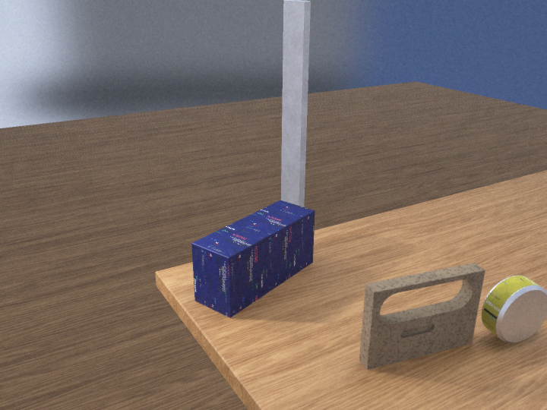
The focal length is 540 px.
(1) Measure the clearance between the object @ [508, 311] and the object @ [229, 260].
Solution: 28.2 cm.
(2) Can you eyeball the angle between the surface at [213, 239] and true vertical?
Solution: 90°.
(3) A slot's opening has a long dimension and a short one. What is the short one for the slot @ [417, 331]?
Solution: 1.1 cm.
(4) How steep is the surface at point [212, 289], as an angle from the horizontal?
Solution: 90°.
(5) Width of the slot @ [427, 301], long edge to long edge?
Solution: 4.2 cm.
